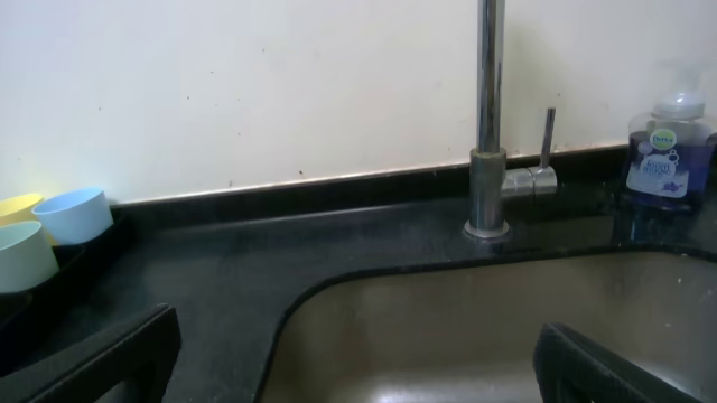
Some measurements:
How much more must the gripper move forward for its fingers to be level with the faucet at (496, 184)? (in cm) 28.6 cm or so.
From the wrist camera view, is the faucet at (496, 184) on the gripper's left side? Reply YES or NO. NO
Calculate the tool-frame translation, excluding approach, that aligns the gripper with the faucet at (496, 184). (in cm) You'd move 14.3 cm to the right and 8.8 cm down.
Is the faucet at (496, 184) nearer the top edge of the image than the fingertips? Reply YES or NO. YES.
